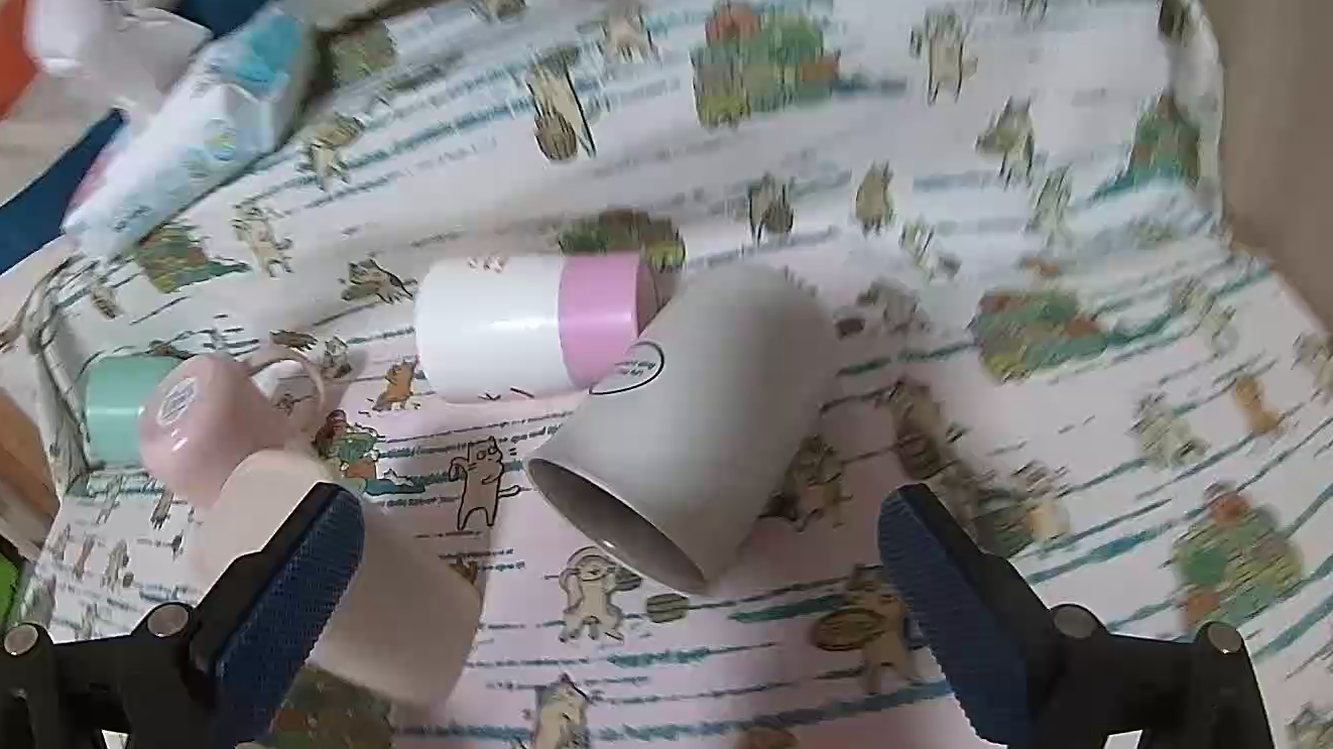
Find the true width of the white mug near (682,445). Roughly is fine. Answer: 74 mm
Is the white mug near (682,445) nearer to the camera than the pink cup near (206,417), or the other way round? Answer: the white mug
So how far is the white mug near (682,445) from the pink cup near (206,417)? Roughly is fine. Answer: 242 mm
